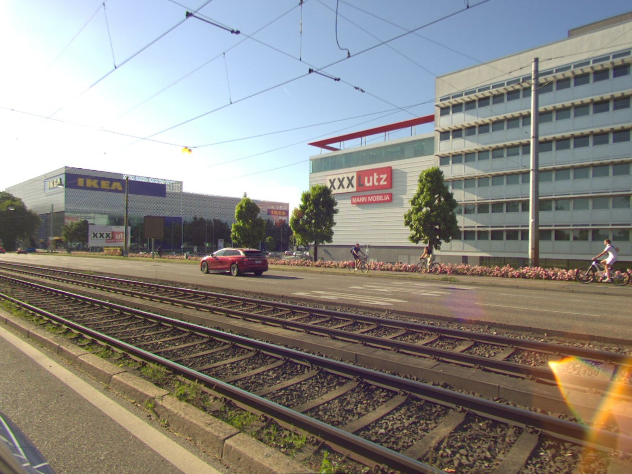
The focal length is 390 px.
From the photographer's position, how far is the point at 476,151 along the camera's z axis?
5159cm

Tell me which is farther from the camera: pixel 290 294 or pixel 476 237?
pixel 476 237

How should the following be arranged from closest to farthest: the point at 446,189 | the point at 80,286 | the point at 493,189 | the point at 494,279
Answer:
the point at 80,286 < the point at 494,279 < the point at 446,189 < the point at 493,189

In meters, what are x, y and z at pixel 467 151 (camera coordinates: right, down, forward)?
(19.77, -10.88, 51.16)

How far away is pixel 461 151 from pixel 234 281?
4176 centimetres

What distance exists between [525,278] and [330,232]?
17418 millimetres

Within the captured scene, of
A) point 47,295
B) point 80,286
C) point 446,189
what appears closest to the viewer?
point 47,295

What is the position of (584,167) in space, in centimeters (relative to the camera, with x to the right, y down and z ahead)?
(2982, -752, 4337)

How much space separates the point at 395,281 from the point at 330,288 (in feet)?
19.3

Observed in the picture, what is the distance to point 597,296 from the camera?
574 inches

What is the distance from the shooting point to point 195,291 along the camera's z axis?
1476 cm

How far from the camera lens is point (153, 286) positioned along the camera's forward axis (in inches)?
650

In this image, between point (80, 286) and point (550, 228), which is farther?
point (550, 228)

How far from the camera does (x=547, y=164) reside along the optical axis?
4586 cm

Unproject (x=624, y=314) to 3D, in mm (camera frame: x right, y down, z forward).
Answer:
(7882, 1935, 9988)

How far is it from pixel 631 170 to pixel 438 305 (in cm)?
4211

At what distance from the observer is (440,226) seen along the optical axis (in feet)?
88.2

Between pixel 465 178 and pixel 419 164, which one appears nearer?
pixel 465 178

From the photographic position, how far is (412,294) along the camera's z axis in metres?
14.2

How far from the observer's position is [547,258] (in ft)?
150

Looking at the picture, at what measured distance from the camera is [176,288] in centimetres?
1574

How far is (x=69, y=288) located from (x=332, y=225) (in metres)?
23.2

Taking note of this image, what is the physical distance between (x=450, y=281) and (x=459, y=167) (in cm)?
3856
